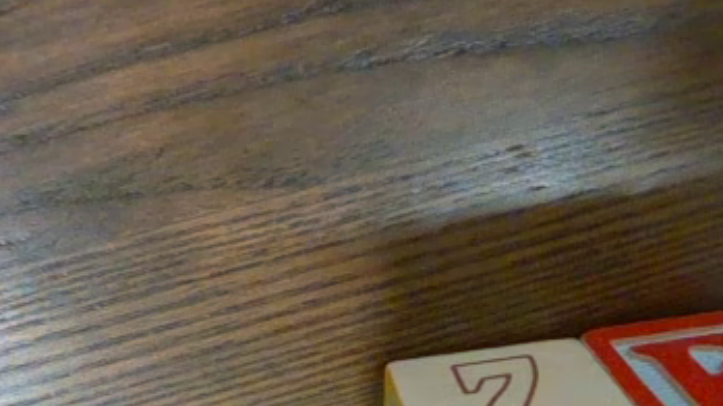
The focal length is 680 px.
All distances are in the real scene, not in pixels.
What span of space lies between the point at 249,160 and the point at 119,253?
0.020 m

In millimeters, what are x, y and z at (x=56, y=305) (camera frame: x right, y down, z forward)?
(-38, 13, 83)

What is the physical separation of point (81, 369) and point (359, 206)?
0.042 m

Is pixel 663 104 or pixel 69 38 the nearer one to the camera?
pixel 69 38

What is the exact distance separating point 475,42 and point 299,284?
0.038 meters

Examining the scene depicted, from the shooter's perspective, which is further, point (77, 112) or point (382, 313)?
point (382, 313)

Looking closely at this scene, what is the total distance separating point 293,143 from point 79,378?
0.042 metres

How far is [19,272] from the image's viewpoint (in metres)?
0.080

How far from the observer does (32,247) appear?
7.9 cm

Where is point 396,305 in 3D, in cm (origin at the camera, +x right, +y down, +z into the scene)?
(0.5, 1.5, 9.6)

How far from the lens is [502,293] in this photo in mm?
99

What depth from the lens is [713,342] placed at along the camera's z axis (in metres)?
0.100

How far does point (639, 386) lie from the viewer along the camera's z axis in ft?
0.300

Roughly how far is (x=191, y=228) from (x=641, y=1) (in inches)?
2.48

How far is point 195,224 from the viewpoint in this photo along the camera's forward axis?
83 millimetres

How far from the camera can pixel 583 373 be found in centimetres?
9.4

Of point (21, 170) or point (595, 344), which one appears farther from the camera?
point (595, 344)

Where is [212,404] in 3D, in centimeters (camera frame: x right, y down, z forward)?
(-2.1, 2.9, 9.5)

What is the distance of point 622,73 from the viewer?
8.9cm

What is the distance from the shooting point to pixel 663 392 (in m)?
0.090

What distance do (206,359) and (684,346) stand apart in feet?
0.232
